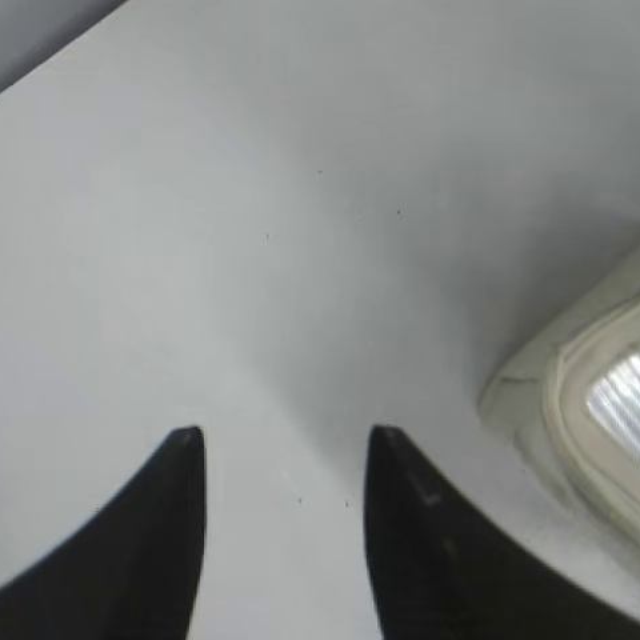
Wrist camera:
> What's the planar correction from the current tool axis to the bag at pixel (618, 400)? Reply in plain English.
It's 0.134m right and 0.058m down in the gripper's frame.
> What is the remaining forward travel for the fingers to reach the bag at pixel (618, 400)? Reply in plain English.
Looks like 0.128m.
